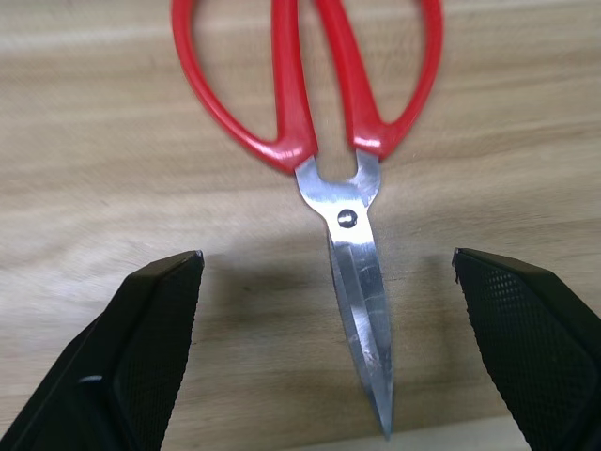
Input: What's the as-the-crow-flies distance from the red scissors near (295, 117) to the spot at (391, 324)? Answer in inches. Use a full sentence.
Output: The distance separating the red scissors near (295, 117) and the spot at (391, 324) is roughly 2.8 inches.
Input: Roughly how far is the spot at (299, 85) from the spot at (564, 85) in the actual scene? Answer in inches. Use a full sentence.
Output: The distance separating the spot at (299, 85) and the spot at (564, 85) is roughly 3.7 inches.
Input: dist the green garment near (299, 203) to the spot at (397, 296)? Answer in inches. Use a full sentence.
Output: I don't see any green garment in this image.
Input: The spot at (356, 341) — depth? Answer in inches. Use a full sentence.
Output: The camera is separated from the spot at (356, 341) by 4.4 inches.
